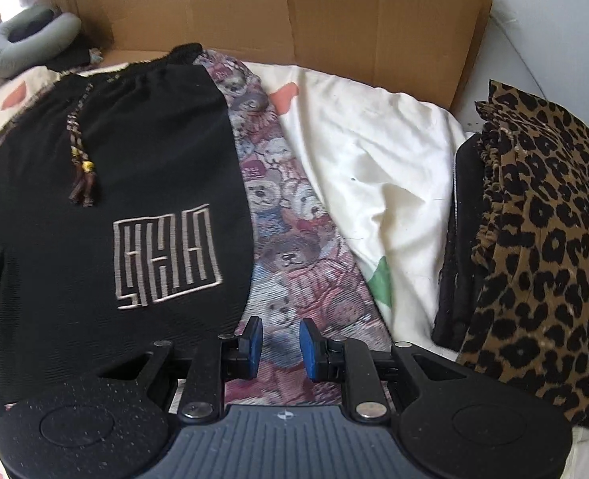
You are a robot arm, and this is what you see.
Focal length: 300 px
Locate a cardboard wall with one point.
<330, 32>
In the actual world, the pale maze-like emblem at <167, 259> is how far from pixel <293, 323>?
10 cm
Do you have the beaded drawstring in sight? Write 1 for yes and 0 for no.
1
